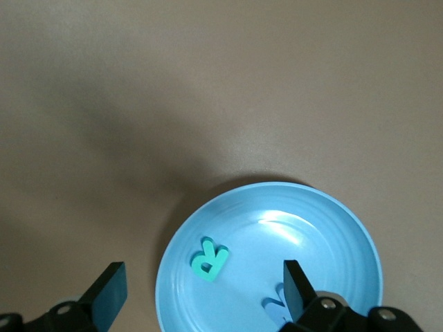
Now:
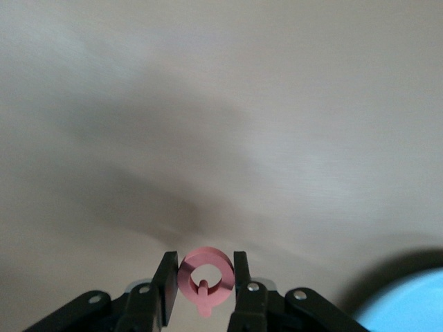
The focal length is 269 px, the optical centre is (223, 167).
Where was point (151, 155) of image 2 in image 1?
[41, 31]
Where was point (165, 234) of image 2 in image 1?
[40, 109]
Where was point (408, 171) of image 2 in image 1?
[271, 99]
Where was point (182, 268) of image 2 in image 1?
on the gripper
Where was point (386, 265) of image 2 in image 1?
[239, 181]
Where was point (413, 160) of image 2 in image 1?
[277, 90]
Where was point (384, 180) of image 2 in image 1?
[249, 102]
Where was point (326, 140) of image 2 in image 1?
[202, 54]
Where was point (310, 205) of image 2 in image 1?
[178, 110]
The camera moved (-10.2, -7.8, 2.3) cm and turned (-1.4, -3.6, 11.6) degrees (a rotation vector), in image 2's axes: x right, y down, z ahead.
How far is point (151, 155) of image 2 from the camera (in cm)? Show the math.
Same point in image 1: (41, 31)
Lens distortion: small
With the camera's turn undone = (41, 31) rotated by (1.4, 3.6, -11.6) degrees = (40, 65)
Disparity in x = 40 − 151 = -111 px
Pixels from centre = 40 − 223 = -183 px
Depth = (focal length × move right − pixels from centre × move ahead) / disparity = (269 × (-10.2) − (-183) × 2.3) / (-111) = (-2743.8 − (-420.9)) / (-111) = -2322.9 / (-111) = 20.9 cm
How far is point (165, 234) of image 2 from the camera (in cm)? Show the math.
Same point in image 1: (40, 109)
Lens distortion: small
With the camera's turn undone = (40, 109) rotated by (1.4, 3.6, -11.6) degrees = (55, 140)
Disparity in x = 55 − 165 = -110 px
Pixels from centre = 55 − 223 = -168 px
Depth = (focal length × move right − pixels from centre × move ahead) / disparity = (269 × (-10.2) − (-168) × 2.3) / (-110) = (-2743.8 − (-386.4)) / (-110) = -2357.4 / (-110) = 21.4 cm
